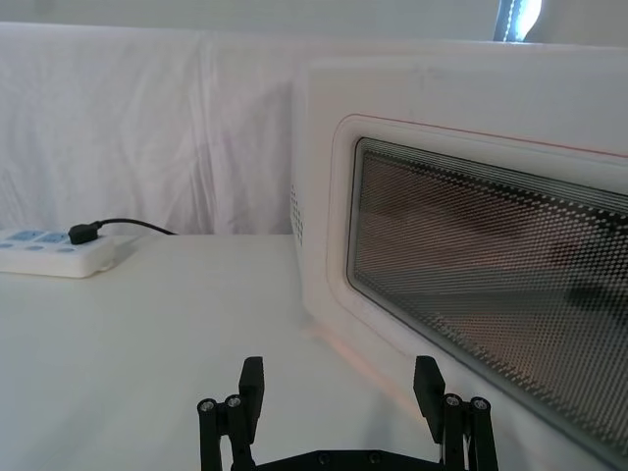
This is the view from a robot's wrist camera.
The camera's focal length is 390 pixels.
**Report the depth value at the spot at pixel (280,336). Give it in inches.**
It's roughly 14.8 inches from the lens.

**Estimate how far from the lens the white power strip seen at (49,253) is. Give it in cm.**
Its depth is about 45.9 centimeters.

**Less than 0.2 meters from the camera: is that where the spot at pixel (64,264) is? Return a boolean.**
false

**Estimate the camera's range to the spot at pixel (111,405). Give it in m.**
I'd say 0.288 meters.

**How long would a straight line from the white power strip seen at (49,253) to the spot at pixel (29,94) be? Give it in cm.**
The distance is about 28.4 centimeters.

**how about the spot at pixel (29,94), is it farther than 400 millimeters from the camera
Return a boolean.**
true

